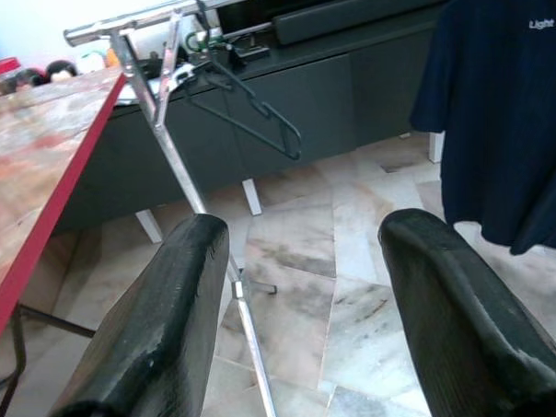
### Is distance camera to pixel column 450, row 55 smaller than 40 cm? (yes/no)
No.

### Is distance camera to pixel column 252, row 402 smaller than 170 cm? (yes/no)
Yes.

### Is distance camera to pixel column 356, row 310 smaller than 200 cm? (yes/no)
Yes.

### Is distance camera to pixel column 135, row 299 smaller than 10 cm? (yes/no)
Yes.

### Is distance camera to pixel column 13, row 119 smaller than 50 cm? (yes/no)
No.

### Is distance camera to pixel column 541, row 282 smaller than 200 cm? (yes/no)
Yes.

